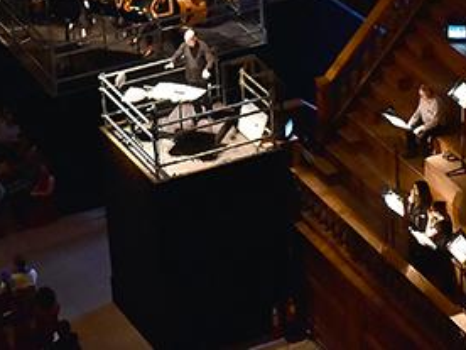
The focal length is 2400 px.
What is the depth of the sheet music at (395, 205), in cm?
2379.7
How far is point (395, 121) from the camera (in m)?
24.328
